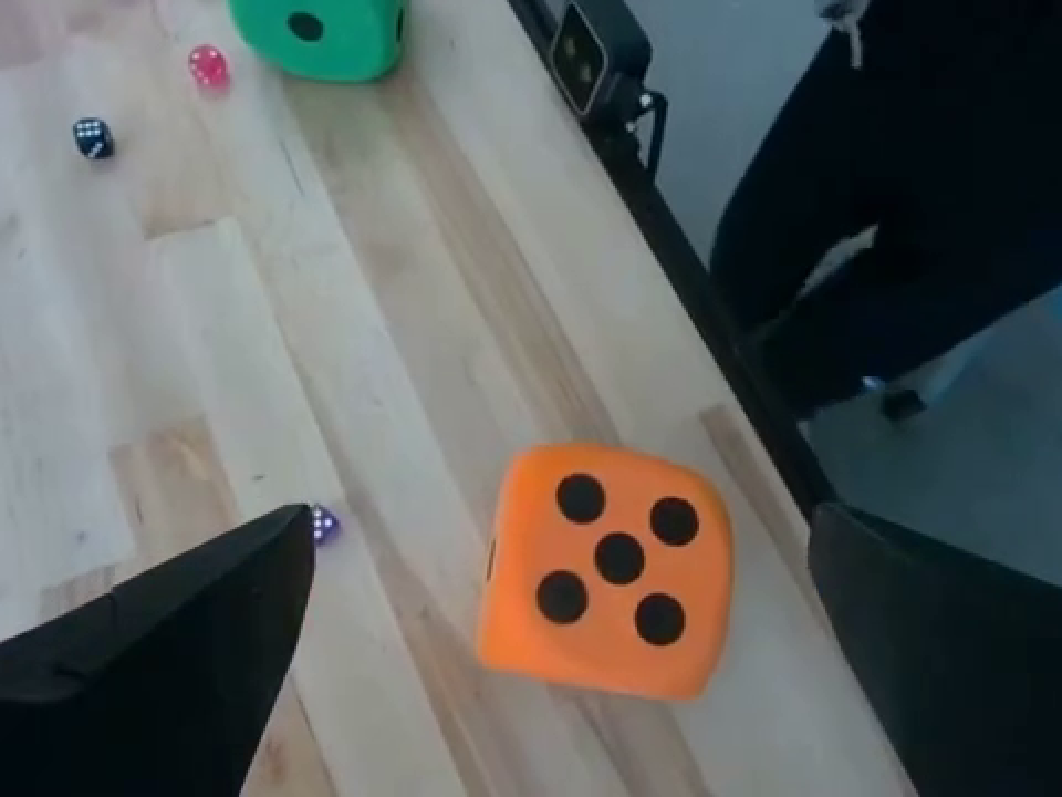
A person stands in front of the camera, facing it. Which of their hands, left or right, is nearer to the bright green die located at (330, 40)? right
If a robot mixed up left and right and fetched what it thought was the right one of the bright green die located at (330, 40) and the orange die located at (607, 605) in this image, which would it bring, the orange die located at (607, 605) or the bright green die located at (330, 40)? the bright green die
